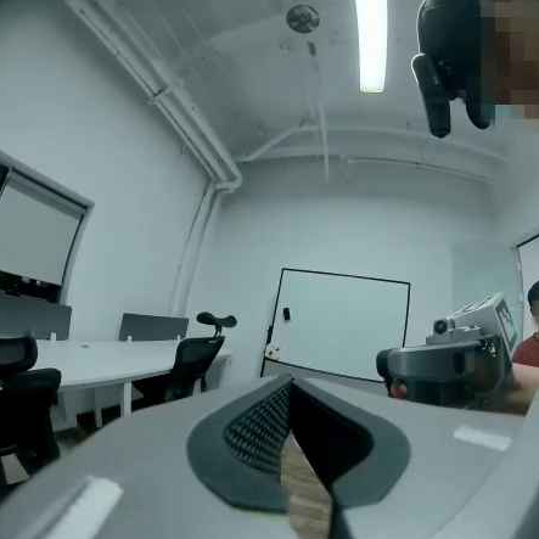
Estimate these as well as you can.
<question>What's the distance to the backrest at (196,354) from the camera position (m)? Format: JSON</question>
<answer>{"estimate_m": 1.26}</answer>
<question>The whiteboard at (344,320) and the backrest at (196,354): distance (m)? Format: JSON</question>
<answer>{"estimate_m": 1.25}</answer>
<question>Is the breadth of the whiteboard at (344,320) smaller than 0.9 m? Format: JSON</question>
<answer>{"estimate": false}</answer>
